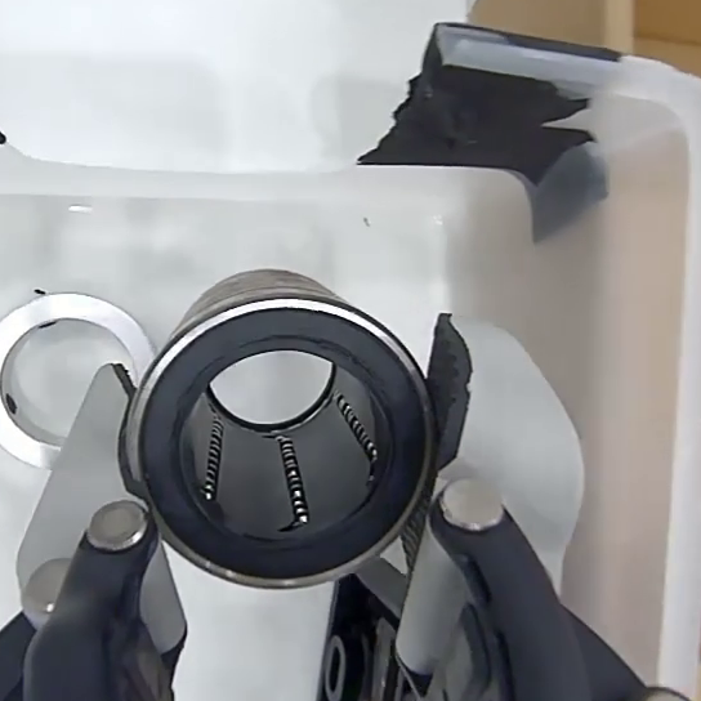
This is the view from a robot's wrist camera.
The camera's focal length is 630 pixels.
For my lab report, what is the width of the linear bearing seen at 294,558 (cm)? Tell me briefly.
It measures about 5.2 cm.
